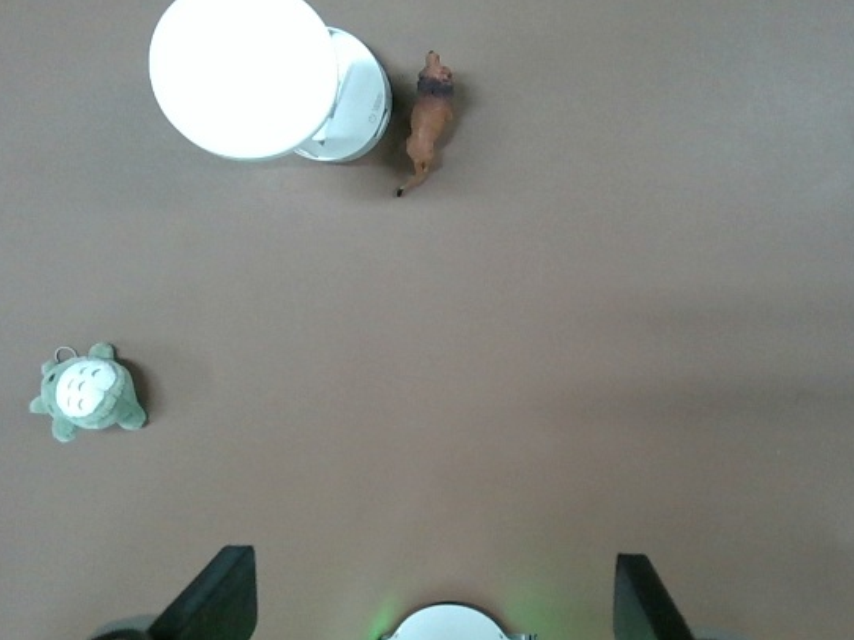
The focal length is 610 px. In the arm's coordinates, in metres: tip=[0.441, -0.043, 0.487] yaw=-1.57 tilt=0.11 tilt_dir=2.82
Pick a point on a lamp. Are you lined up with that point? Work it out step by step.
Lamp: at (254, 78)
Where the gripper would land: (480, 328)
Error right in the picture ≈ -0.132 m
Error up in the picture ≈ 0.196 m
Picture right, in the arm's axes = (cos(yaw), sin(yaw)) = (cos(-1.57), sin(-1.57)) = (0.001, -1.000)
Picture up, in the arm's axes = (-sin(yaw), cos(yaw)) = (1.000, 0.001)
Move = error right · picture right + error up · picture up = -0.132 · (0.001, -1.000) + 0.196 · (1.000, 0.001) = (0.196, 0.132) m
Target = tip + move = (0.441, -0.043) + (0.196, 0.132) = (0.637, 0.089) m
Length of the move = √(0.196² + 0.132²) = 0.236 m
Lined up (within 0.02 m)? 0.236 ≥ 0.02, so no
